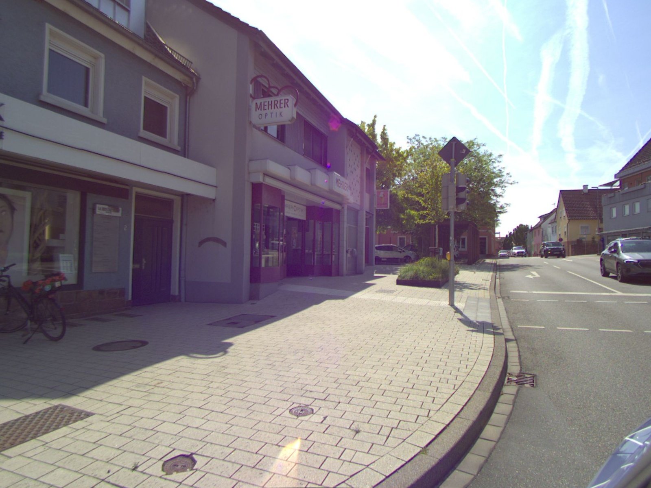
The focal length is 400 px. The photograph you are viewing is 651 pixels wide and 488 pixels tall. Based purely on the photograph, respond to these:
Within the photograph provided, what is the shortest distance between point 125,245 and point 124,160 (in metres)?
2.18

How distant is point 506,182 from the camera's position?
2905 cm

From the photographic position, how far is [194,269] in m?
10.9

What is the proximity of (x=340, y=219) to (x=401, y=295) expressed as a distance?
16.6ft

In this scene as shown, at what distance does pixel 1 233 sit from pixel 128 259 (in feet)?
8.09

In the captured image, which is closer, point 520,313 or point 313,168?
point 520,313

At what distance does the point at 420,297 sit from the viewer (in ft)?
35.9

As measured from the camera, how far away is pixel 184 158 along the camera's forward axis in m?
10.9

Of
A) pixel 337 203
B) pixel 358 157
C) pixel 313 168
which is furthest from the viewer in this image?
pixel 358 157

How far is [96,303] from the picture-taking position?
8491 mm

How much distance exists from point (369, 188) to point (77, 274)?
1283 cm

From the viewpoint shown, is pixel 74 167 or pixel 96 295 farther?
pixel 96 295

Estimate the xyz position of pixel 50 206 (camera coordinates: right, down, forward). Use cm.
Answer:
(-587, -76, 843)

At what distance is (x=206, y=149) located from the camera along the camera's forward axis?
10.8 metres

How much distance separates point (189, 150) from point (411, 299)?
7126mm

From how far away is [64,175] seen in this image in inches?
300

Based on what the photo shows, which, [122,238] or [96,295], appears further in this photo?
[122,238]

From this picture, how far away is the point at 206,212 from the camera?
1077 centimetres

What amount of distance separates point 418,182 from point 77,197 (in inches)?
1004

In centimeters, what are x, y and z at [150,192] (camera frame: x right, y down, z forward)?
(-433, -122, 985)

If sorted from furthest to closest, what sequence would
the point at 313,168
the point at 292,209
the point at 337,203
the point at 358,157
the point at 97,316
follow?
the point at 358,157, the point at 337,203, the point at 292,209, the point at 313,168, the point at 97,316

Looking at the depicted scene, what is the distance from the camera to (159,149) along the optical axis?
28.7ft

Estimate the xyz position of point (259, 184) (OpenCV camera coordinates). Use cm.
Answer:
(-173, -151, 1045)
